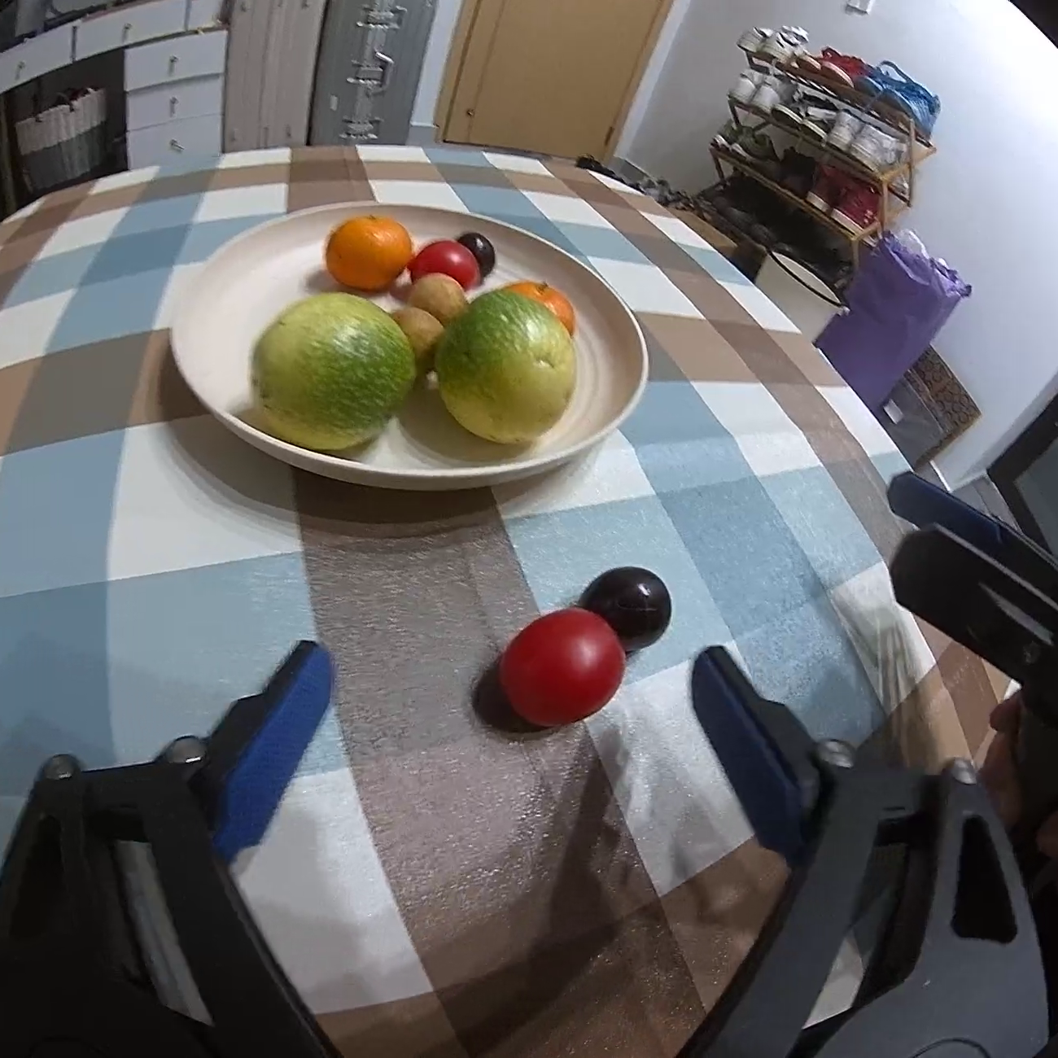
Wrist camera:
<question>Which way should the plate at column 268, row 266 slide to reach the farther side edge of the photo, right or left?</question>
<answer>Right.</answer>
<question>If this photo were rotated a quarter turn clockwise, which part would the plate at column 268, row 266 end up in, bottom or top?</question>
<answer>Top.</answer>
